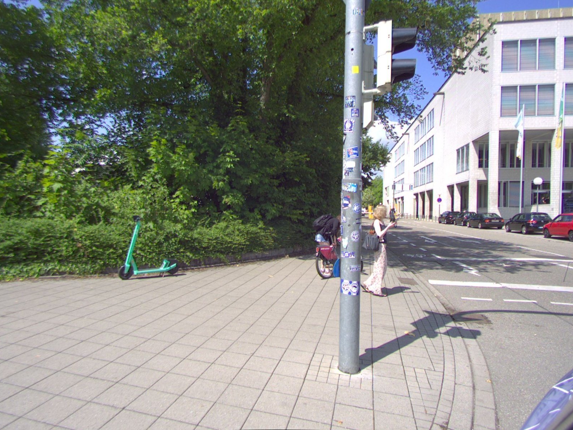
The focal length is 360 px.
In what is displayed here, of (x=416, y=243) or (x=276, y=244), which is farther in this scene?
(x=416, y=243)

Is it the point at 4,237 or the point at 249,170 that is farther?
the point at 249,170

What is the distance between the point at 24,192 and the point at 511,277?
1095 cm

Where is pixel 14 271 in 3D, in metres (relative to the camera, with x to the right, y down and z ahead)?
(-4.82, 0.95, 6.18)

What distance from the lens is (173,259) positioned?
7.38 metres

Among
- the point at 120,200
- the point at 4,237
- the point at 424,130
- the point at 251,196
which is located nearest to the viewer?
the point at 4,237

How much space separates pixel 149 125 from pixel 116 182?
2119mm

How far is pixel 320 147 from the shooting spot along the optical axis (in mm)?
11351

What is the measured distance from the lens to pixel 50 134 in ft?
38.9

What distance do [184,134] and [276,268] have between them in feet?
14.4

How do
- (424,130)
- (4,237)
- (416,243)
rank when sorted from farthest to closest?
(424,130), (416,243), (4,237)

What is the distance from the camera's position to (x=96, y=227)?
6.96m

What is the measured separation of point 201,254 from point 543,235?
22887 mm

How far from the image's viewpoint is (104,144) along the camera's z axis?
10.3 metres

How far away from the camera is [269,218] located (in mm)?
10465

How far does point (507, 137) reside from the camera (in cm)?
3889

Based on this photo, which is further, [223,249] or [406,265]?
[406,265]

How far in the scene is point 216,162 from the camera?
956 centimetres

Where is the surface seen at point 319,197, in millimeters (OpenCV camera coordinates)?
(1164, -582, 12750)

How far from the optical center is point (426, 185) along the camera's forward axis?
6196 cm

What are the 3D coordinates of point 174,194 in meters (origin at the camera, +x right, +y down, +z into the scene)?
(-2.70, -0.47, 8.51)

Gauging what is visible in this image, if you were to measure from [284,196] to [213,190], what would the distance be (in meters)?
2.10

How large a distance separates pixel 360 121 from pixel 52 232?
6248mm
